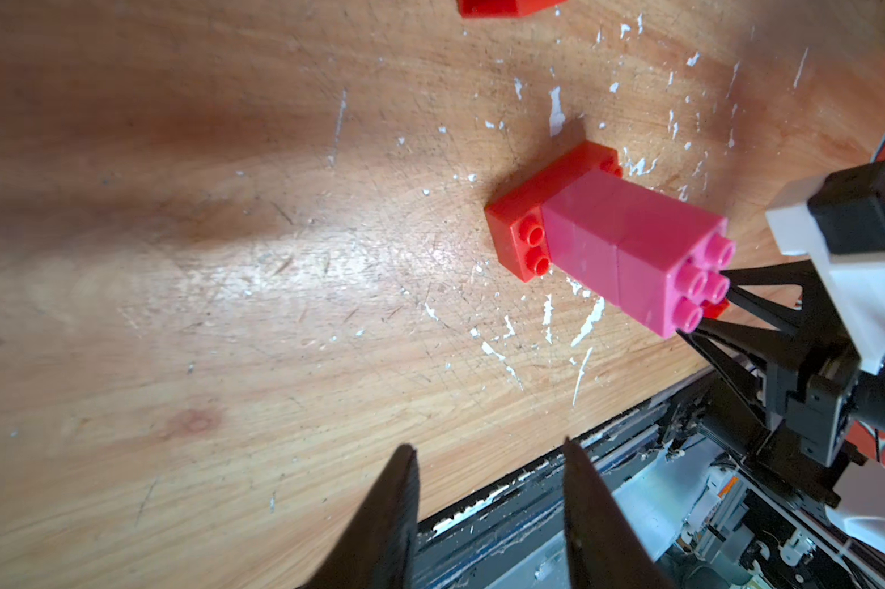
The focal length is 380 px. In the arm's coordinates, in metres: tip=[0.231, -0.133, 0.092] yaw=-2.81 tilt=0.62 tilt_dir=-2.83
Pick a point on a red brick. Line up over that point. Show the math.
Red brick: pixel (526, 201)
Where the gripper would land: (372, 308)
Gap right in the picture ≈ 0.065 m
Gap up in the picture ≈ 0.030 m
Picture right, in the arm's axes = (cos(yaw), sin(yaw)) = (cos(-2.81), sin(-2.81)) = (-0.946, -0.326)
Picture up, in the arm's axes = (-sin(yaw), cos(yaw)) = (0.326, -0.946)
Move = gap right × picture right + gap up × picture up = 0.065 × (-0.946, -0.326) + 0.030 × (0.326, -0.946) = (-0.052, -0.050) m
Goal = tip + move = (0.231, -0.133) + (-0.052, -0.050) = (0.179, -0.183) m
Distance to move = √((-0.052)² + (-0.050)²) = 0.072 m
Lined up before moving (within 0.02 m)? 0.072 ≥ 0.02, so no
